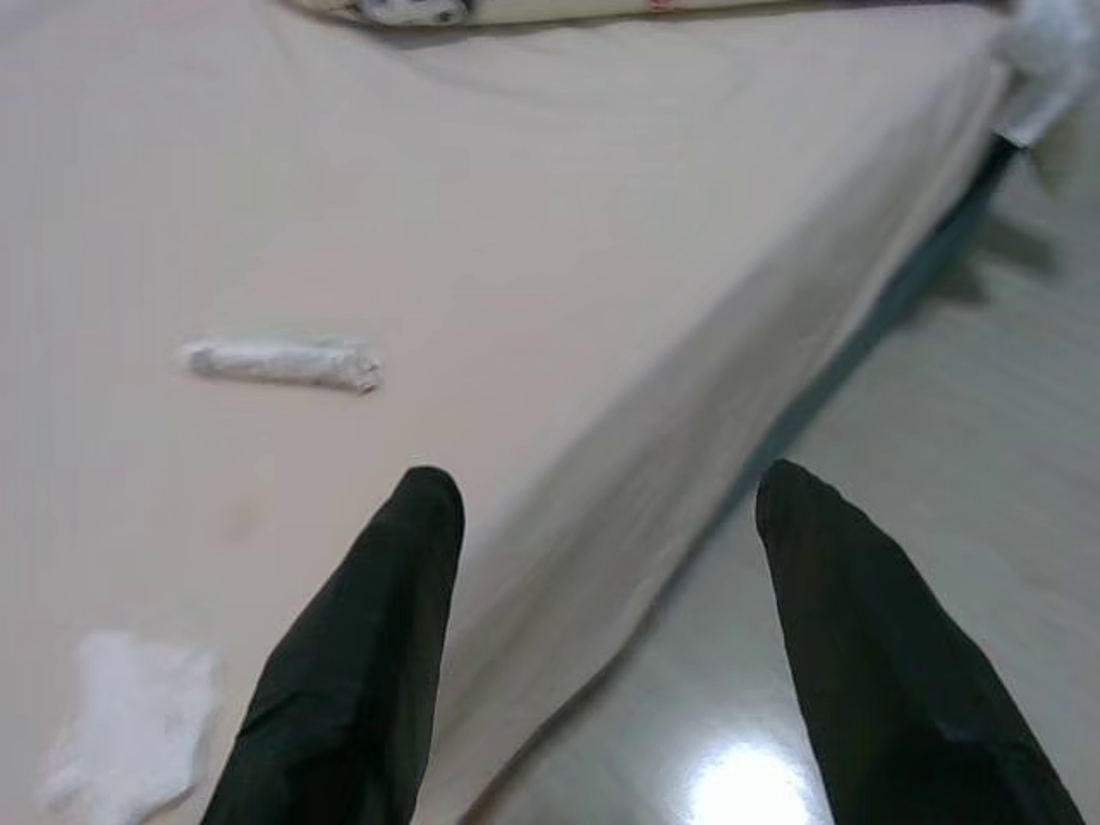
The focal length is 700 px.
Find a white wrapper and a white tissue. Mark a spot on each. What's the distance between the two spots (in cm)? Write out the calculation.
White wrapper: at (311, 361), depth ≈ 45.5 cm
White tissue: at (124, 760), depth ≈ 34.9 cm
Difference in the image plane ≈ 21.6 cm
Depth difference = 45.5 - 34.9 = 10.6 cm
Distance = sqrt(difference in the image plane^2 + depth difference^2) = sqrt(21.6^2 + 10.6^2) = 24.1 cm
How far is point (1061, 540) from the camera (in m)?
0.795
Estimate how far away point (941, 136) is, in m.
0.569
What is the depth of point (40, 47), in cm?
80.8
